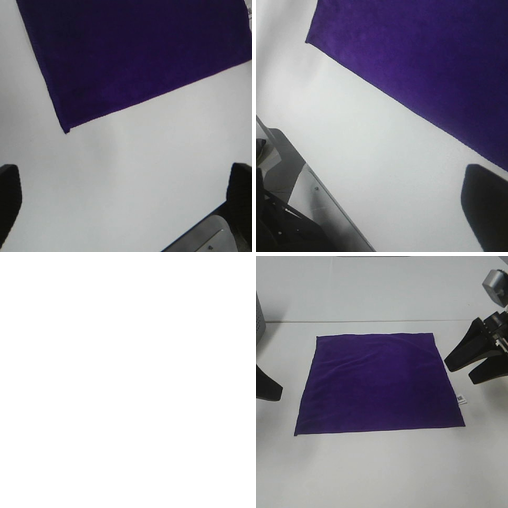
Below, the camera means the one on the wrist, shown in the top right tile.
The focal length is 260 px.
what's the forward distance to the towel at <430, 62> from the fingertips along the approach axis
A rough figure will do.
0.17 m.

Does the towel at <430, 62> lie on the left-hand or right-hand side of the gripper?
Right.

